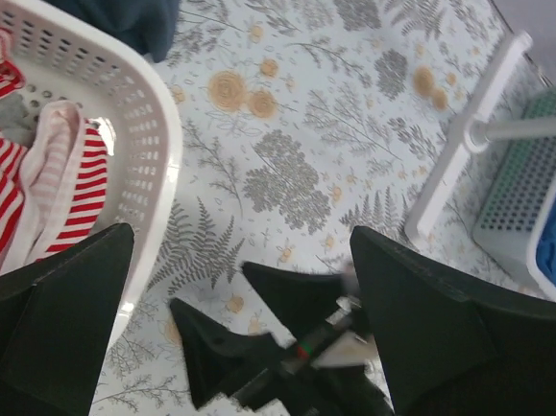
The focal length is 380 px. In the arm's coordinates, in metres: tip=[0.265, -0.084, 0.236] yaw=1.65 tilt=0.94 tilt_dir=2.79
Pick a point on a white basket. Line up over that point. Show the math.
White basket: pixel (66, 58)
Where the gripper would land: (145, 204)
Error right in the image: about -0.049 m
Error up in the image: about 0.105 m
Image right, in the arm's axes = (cos(yaw), sin(yaw)) = (cos(1.65), sin(1.65)) = (-0.079, 0.997)
Image up, in the arm's axes = (-sin(yaw), cos(yaw)) = (-0.997, -0.079)
Move = error right * image right + error up * image up = -0.049 * (-0.079, 0.997) + 0.105 * (-0.997, -0.079) = (-0.101, -0.057) m
Goal = tip + move = (0.265, -0.084) + (-0.101, -0.057) = (0.164, -0.141) m
Distance to move = sqrt((-0.101)^2 + (-0.057)^2) = 0.116 m
Lined up before moving (within 0.02 m)? 0.116 >= 0.02, so no
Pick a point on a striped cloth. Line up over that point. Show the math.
Striped cloth: pixel (19, 204)
Where the gripper would land: (145, 204)
Error right in the image: about -0.079 m
Error up in the image: about 0.004 m
Image right, in the arm's axes = (cos(yaw), sin(yaw)) = (cos(1.65), sin(1.65)) = (-0.079, 0.997)
Image up, in the arm's axes = (-sin(yaw), cos(yaw)) = (-0.997, -0.079)
Move = error right * image right + error up * image up = -0.079 * (-0.079, 0.997) + 0.004 * (-0.997, -0.079) = (0.002, -0.079) m
Goal = tip + move = (0.265, -0.084) + (0.002, -0.079) = (0.267, -0.163) m
Distance to move = sqrt(0.002^2 + (-0.079)^2) = 0.079 m
Lined up before moving (within 0.02 m)? 0.079 >= 0.02, so no
